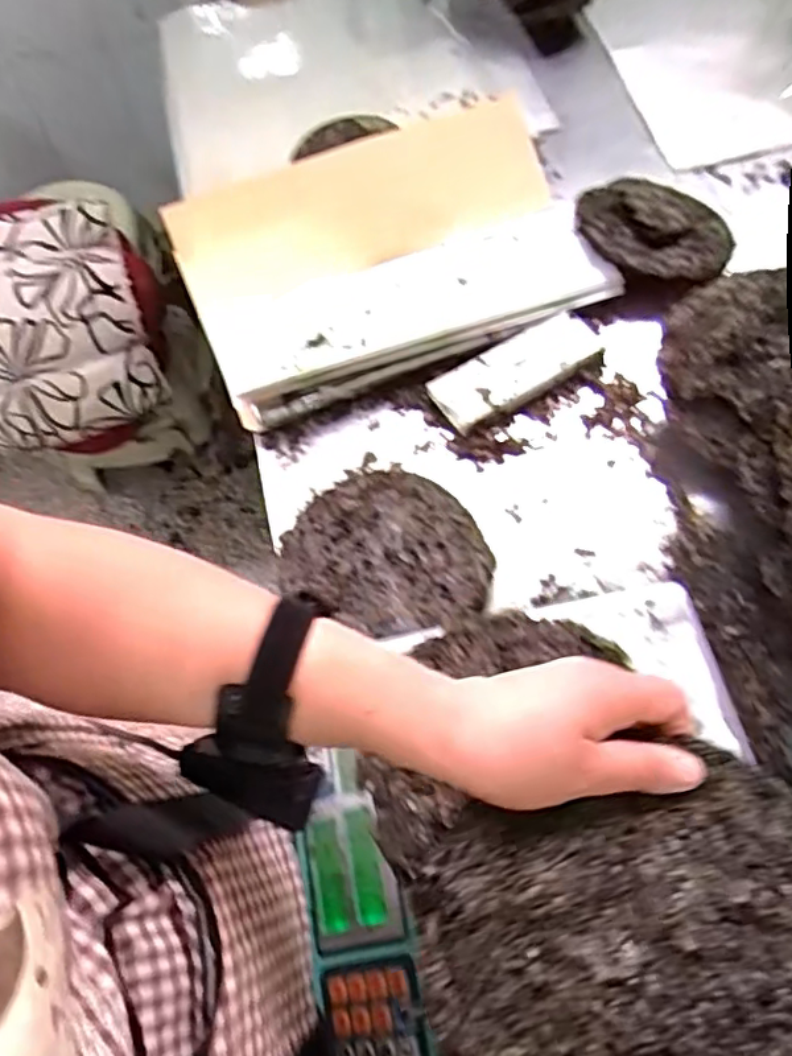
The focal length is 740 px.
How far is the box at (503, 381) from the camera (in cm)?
85.5
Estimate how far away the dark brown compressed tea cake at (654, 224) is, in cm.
92.5
